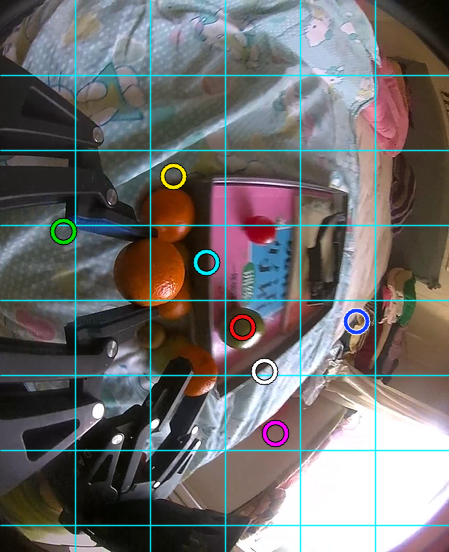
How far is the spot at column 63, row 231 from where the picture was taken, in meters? Roughly 0.116 metres
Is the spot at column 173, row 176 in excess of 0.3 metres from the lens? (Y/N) N
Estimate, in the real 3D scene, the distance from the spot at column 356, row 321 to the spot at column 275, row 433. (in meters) Roughly 1.072 metres
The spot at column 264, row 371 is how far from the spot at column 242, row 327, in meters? Roughly 0.170 metres
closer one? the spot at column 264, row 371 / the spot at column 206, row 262 The spot at column 206, row 262
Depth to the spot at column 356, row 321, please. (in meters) Roughly 1.314 metres
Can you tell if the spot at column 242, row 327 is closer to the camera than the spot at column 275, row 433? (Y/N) Y
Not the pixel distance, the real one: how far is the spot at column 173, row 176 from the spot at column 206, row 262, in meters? Roughly 0.066 metres
